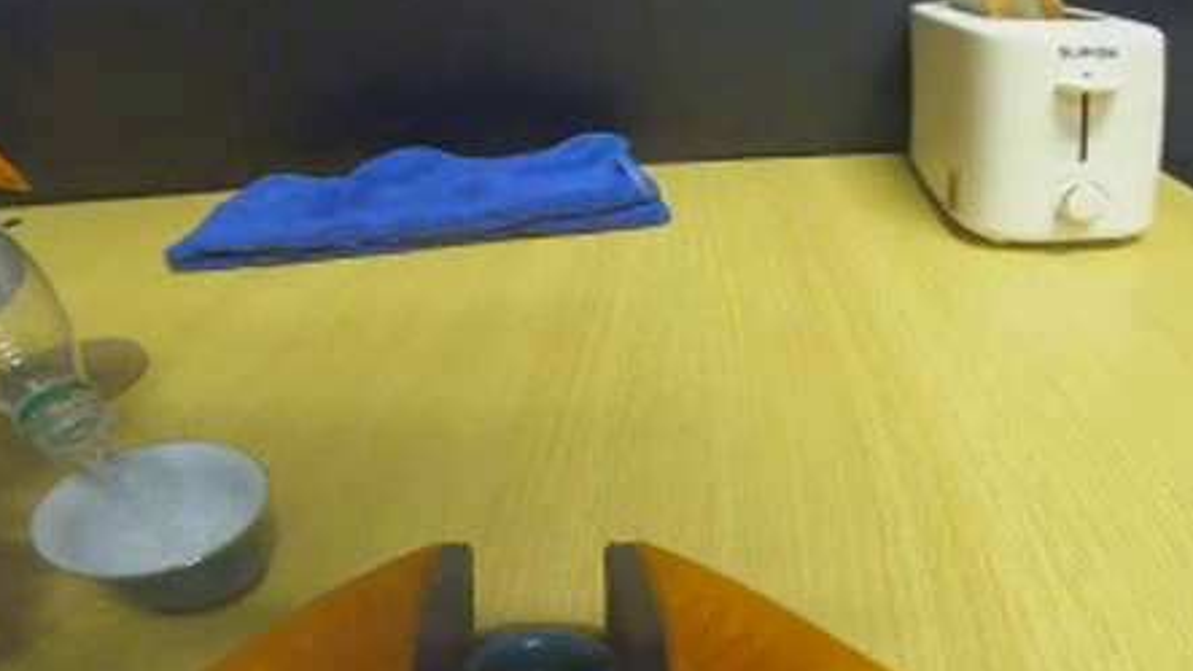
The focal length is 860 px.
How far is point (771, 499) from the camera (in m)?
0.290
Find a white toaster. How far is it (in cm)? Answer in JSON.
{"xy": [1035, 92], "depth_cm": 40.3}
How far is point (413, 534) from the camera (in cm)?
29.4
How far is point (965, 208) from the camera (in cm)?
47.0
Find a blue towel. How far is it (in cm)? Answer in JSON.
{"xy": [426, 200], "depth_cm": 60.6}
